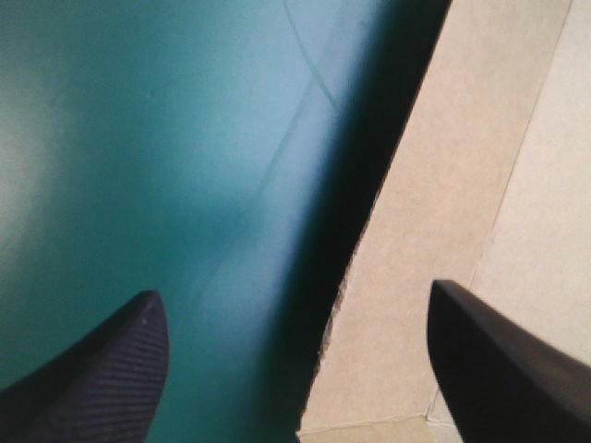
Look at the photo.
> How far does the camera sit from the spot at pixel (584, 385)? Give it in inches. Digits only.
2.8
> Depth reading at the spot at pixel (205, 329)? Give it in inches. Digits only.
8.6
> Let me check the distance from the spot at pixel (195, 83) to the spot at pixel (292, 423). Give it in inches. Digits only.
7.0
